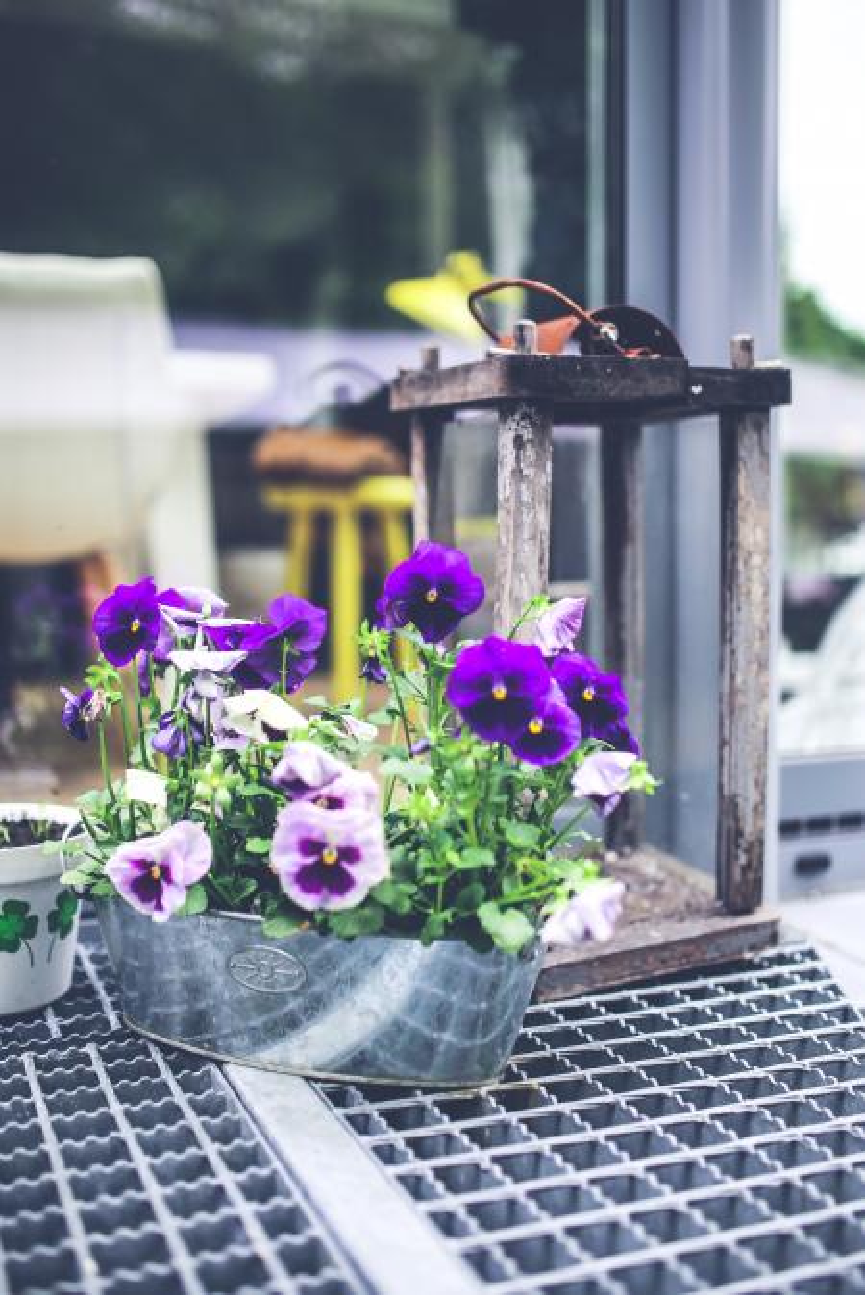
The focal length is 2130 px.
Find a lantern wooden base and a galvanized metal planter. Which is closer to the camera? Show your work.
Lantern wooden base: pixel (658, 928), depth ≈ 130.6 cm
Galvanized metal planter: pixel (320, 998), depth ≈ 112.2 cm
Depths: 112.2 < 130.6
Answer: galvanized metal planter
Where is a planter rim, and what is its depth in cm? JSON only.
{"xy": [323, 934], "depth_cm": 111.2}
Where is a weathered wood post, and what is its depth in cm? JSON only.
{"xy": [741, 648], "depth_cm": 129.7}
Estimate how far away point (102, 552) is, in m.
1.823
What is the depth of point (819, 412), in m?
1.757
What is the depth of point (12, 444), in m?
1.753
